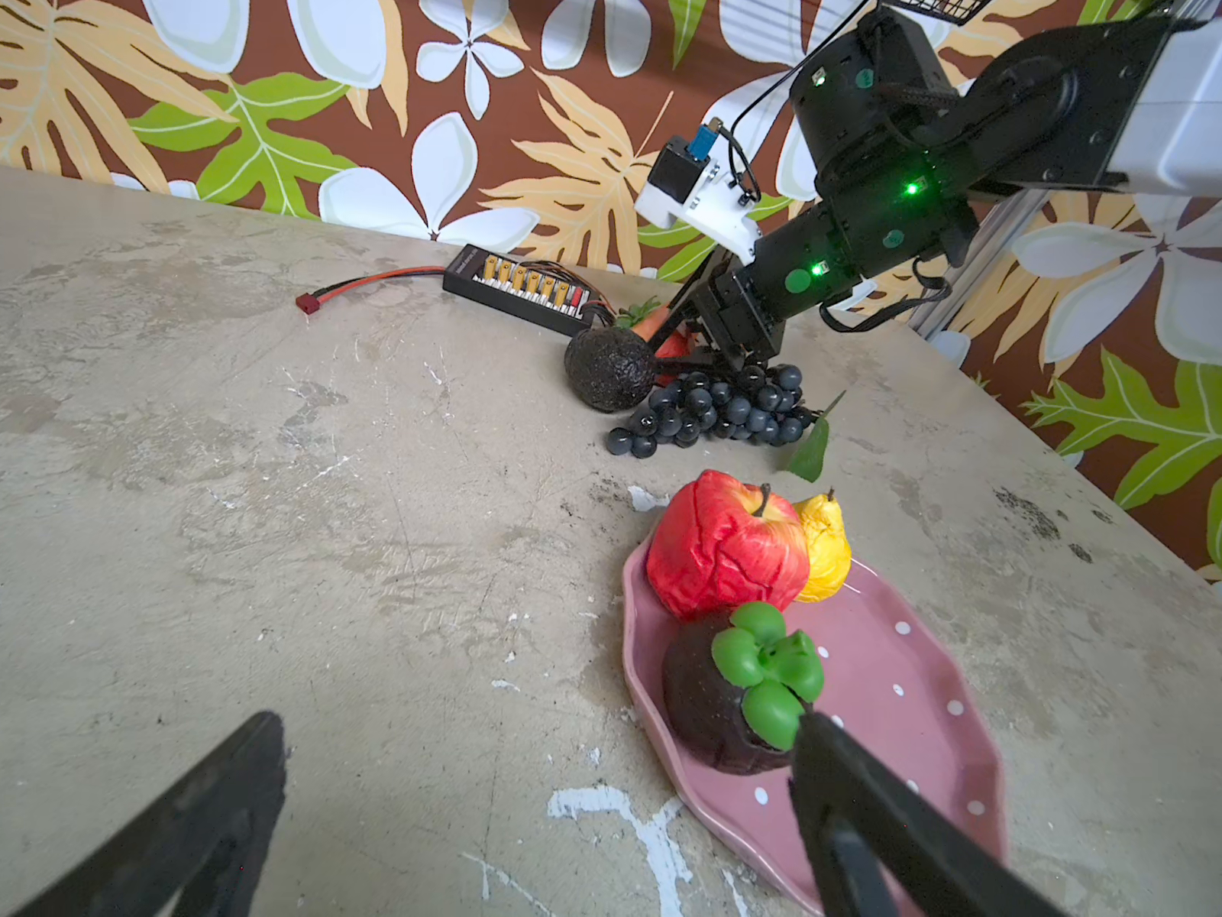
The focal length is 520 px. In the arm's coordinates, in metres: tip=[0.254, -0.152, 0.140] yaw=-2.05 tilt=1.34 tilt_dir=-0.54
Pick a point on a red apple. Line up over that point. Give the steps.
Red apple: pixel (727, 555)
Going straight down, the gripper lands at: (438, 905)
Offset right in the picture ≈ 0.104 m
Offset up in the picture ≈ 0.109 m
Picture right, in the arm's axes = (cos(yaw), sin(yaw)) = (cos(-2.05), sin(-2.05)) = (-0.461, -0.887)
Picture up, in the arm's axes = (-sin(yaw), cos(yaw)) = (0.887, -0.461)
Move = offset right × picture right + offset up × picture up = 0.104 × (-0.461, -0.887) + 0.109 × (0.887, -0.461) = (0.049, -0.142) m
Goal = tip + move = (0.254, -0.152) + (0.049, -0.142) = (0.303, -0.294) m
Distance to move = √(0.049² + (-0.142)²) = 0.150 m
Lined up already (within 0.02 m)? 0.150 ≥ 0.02, so no
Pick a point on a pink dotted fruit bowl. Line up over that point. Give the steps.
Pink dotted fruit bowl: pixel (895, 695)
Going straight down, the gripper lands at: (438, 905)
Offset right in the picture ≈ 0.231 m
Offset up in the picture ≈ 0.092 m
Picture right, in the arm's axes = (cos(yaw), sin(yaw)) = (cos(-2.05), sin(-2.05)) = (-0.461, -0.887)
Picture up, in the arm's axes = (-sin(yaw), cos(yaw)) = (0.887, -0.461)
Move = offset right × picture right + offset up × picture up = 0.231 × (-0.461, -0.887) + 0.092 × (0.887, -0.461) = (-0.025, -0.247) m
Goal = tip + move = (0.254, -0.152) + (-0.025, -0.247) = (0.229, -0.399) m
Distance to move = √((-0.025)² + (-0.247)²) = 0.248 m
Lined up already (within 0.02 m)? 0.248 ≥ 0.02, so no
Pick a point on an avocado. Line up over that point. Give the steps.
Avocado: pixel (610, 364)
Going straight down, the gripper lands at: (438, 905)
Offset right in the picture ≈ 0.072 m
Offset up in the picture ≈ 0.272 m
Picture right, in the arm's axes = (cos(yaw), sin(yaw)) = (cos(-2.05), sin(-2.05)) = (-0.461, -0.887)
Picture up, in the arm's axes = (-sin(yaw), cos(yaw)) = (0.887, -0.461)
Move = offset right × picture right + offset up × picture up = 0.072 × (-0.461, -0.887) + 0.272 × (0.887, -0.461) = (0.208, -0.189) m
Goal = tip + move = (0.254, -0.152) + (0.208, -0.189) = (0.462, -0.341) m
Distance to move = √(0.208² + (-0.189)²) = 0.281 m
Lined up already (within 0.02 m)? 0.281 ≥ 0.02, so no
